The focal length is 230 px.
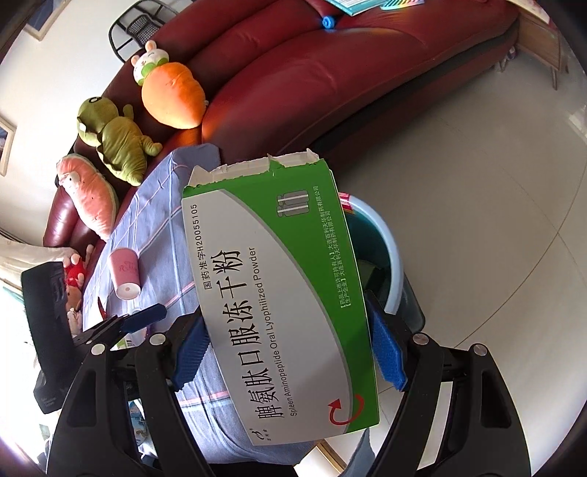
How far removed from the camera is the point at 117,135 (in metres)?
0.644

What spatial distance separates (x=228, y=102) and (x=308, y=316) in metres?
0.719

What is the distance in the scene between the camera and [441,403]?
38.0 centimetres

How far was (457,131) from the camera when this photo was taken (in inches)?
24.02

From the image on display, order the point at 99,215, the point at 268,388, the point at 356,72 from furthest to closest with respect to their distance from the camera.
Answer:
the point at 99,215
the point at 356,72
the point at 268,388

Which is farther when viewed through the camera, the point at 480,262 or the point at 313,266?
the point at 480,262

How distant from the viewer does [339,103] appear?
1.518 ft

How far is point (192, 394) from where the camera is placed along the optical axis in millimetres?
209

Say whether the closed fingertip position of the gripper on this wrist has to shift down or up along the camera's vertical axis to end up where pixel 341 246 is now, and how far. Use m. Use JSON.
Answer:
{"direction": "up", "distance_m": 0.032}

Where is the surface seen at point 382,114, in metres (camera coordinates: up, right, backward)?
(0.351, 0.263, -0.541)

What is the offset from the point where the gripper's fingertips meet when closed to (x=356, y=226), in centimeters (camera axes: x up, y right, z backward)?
(5.1, 9.2, -18.0)

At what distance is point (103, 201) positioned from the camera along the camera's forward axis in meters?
0.796

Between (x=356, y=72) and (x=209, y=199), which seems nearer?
(x=209, y=199)

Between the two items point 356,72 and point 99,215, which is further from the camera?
point 99,215

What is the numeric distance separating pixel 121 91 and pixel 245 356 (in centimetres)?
117.0

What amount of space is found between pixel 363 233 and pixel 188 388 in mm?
319

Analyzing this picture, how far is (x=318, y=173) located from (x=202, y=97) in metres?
0.869

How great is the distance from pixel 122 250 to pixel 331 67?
24.31 inches

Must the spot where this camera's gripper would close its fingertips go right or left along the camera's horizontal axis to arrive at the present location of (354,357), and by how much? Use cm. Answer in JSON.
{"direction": "right", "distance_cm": 3.0}

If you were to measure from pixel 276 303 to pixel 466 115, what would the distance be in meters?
1.016

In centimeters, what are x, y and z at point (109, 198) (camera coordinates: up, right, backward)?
(18.4, -87.7, -82.1)

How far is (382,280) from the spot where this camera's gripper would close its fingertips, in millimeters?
276

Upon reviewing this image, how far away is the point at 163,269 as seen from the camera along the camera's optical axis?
0.324 meters

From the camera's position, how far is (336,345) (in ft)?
0.311

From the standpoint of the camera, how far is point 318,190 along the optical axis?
102 mm

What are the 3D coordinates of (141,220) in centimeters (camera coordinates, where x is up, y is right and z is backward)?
(4.0, -36.1, -46.3)

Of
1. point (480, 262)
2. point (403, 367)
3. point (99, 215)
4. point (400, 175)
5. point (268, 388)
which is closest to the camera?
point (403, 367)
